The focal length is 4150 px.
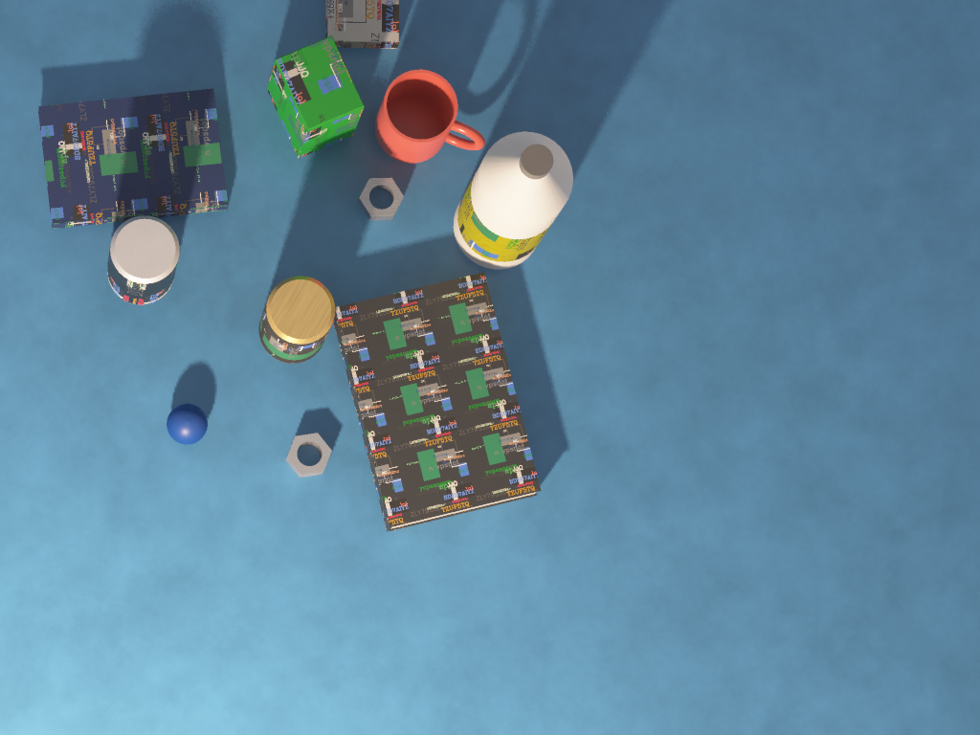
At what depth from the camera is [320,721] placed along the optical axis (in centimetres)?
401.9

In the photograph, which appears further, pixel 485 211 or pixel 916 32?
pixel 916 32

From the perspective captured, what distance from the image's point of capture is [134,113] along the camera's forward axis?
4072mm

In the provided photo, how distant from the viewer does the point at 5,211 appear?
13.334 ft

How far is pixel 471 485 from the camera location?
4039 mm

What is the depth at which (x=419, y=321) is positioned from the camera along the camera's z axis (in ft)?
13.32

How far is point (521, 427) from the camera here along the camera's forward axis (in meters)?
4.05

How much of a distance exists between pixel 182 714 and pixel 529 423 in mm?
445

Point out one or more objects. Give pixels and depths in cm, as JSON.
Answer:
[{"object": "mug", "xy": [421, 118], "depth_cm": 412.4}, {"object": "box", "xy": [315, 97], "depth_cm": 398.4}]

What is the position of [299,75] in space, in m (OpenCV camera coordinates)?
(-0.183, -0.281, 3.986)

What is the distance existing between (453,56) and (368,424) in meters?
0.39

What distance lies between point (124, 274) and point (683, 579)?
0.63m

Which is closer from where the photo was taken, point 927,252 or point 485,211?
point 485,211

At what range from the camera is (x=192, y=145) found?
4.07 metres

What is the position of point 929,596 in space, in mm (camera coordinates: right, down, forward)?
(435, 227, 4110)

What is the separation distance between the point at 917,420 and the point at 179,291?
74.4cm

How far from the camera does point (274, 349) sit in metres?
4.03
